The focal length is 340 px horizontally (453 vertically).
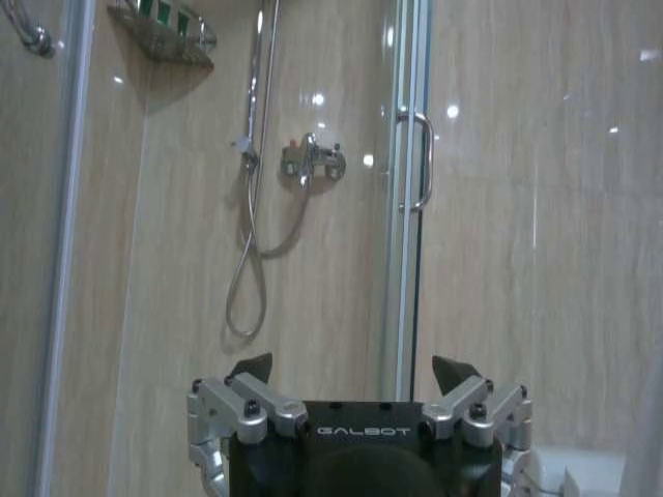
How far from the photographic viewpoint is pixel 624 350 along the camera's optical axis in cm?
105.2

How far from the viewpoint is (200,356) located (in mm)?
1032

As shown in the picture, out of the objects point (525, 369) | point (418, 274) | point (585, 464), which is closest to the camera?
point (418, 274)

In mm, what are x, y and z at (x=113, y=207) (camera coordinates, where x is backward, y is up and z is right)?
(-978, 88, -653)

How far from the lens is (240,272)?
106.1 cm

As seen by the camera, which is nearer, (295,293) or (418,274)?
(418,274)

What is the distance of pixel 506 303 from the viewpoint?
3.492 feet

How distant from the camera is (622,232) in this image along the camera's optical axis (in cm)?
108.6

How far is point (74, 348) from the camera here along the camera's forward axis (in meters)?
0.85

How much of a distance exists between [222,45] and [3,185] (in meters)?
0.68

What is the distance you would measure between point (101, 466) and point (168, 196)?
626 millimetres

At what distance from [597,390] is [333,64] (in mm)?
1147

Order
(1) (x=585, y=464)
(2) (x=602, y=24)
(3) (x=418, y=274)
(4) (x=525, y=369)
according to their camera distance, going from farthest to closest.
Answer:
(2) (x=602, y=24)
(4) (x=525, y=369)
(1) (x=585, y=464)
(3) (x=418, y=274)

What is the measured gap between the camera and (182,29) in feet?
3.52

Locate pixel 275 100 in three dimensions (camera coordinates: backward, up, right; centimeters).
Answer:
(-111.5, 36.6, -20.5)

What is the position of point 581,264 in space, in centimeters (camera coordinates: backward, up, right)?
(-107.8, -4.0, 78.5)

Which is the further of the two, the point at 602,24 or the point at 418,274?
the point at 602,24

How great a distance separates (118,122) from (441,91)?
1003 millimetres

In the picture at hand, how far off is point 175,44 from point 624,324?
1561 mm

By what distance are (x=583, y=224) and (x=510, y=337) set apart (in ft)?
1.22

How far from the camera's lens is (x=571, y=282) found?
3.519ft

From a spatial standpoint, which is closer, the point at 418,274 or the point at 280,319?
the point at 418,274

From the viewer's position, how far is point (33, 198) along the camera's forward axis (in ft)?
2.40
